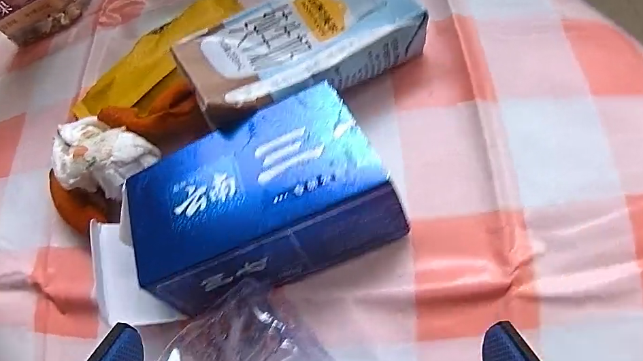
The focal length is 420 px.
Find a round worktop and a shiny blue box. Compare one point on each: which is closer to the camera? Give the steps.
Round worktop: pixel (520, 149), depth ≈ 18.2 cm
Shiny blue box: pixel (268, 203), depth ≈ 15.6 cm
Compare the depths: 15.6 < 18.2
Answer: shiny blue box
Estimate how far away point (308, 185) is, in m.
0.15
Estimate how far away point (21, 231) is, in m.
0.23
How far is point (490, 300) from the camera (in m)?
0.17
